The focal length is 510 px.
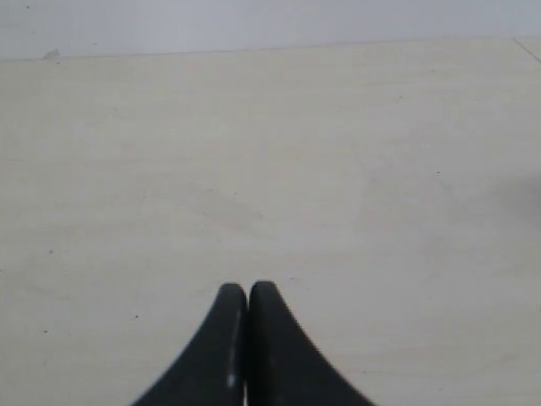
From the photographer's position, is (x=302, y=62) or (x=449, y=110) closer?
(x=449, y=110)

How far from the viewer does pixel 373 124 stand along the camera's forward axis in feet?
1.764

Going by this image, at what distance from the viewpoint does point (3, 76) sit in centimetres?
63.4

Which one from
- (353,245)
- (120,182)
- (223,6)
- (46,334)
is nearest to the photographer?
(46,334)

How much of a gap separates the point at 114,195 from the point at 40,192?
66 millimetres

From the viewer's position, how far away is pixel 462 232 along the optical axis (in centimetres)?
40.9

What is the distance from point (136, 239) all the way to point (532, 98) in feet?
1.512

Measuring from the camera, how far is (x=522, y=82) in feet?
2.016

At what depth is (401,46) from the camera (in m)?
0.704

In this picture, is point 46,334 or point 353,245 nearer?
point 46,334

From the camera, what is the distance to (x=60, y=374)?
12.26 inches

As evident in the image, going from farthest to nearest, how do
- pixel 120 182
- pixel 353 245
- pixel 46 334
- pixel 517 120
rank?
pixel 517 120 → pixel 120 182 → pixel 353 245 → pixel 46 334

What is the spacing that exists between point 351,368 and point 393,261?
98 mm

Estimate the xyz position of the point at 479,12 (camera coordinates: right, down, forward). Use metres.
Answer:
(0.276, -0.251, 0.681)

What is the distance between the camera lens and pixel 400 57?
673 millimetres

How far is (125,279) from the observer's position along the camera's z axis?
0.370 metres

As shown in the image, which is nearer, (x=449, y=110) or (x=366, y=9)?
(x=449, y=110)

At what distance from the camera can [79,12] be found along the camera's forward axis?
627mm

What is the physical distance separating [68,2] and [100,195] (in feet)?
1.026

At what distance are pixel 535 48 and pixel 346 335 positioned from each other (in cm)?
55.8

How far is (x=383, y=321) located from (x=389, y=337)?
0.039ft

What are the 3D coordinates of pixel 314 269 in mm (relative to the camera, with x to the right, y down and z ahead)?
(32, 49, 377)

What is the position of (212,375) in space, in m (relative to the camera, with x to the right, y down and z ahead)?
(-0.009, 0.026, 0.079)
